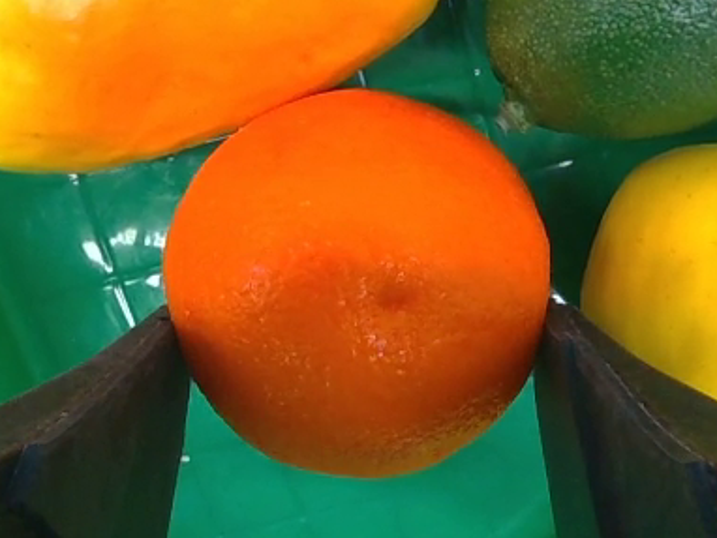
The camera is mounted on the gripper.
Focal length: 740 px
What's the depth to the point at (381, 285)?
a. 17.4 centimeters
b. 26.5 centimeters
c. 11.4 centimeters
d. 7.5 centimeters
c

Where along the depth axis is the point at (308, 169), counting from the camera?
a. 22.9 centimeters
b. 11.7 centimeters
b

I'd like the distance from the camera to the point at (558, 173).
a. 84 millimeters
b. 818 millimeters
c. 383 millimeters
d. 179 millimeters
d

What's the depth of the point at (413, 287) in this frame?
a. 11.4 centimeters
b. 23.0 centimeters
a

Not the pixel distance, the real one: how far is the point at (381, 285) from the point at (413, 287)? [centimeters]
0.5 centimeters

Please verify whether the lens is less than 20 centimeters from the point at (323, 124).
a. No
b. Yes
b

